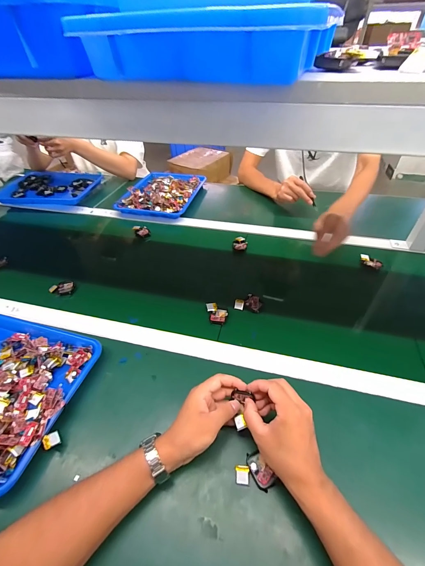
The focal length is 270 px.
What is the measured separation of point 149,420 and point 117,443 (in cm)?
5.5

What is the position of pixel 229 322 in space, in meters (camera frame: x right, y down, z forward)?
(0.034, 0.081, 0.553)

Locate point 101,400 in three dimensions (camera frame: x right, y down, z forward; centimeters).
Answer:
(-18.7, 19.8, 45.0)

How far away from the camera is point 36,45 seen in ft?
0.817

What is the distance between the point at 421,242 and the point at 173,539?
800 millimetres

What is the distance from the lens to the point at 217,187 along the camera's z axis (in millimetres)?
1017

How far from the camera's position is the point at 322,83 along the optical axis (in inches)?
8.91

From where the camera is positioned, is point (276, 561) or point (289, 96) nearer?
point (289, 96)

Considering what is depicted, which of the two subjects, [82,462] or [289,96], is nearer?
[289,96]

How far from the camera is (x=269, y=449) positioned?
0.324 metres

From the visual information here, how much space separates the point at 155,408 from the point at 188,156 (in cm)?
238.1

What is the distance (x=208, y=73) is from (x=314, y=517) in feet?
1.492

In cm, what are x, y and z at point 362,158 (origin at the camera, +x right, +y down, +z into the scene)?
(45.3, -37.5, 80.5)

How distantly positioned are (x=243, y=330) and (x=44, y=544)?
0.394 metres

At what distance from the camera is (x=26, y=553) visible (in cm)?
27.6

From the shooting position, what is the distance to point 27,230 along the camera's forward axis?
4.735 feet

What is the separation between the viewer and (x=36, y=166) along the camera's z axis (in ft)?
3.539

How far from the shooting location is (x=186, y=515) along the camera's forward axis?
0.342 meters

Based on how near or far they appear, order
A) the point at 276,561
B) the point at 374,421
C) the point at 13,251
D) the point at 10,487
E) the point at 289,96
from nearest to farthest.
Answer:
1. the point at 289,96
2. the point at 276,561
3. the point at 10,487
4. the point at 374,421
5. the point at 13,251

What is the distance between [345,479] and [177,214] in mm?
735

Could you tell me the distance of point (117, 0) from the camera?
21.2 centimetres

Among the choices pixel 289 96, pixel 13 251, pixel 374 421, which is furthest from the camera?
pixel 13 251

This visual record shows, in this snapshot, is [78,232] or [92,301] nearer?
[92,301]
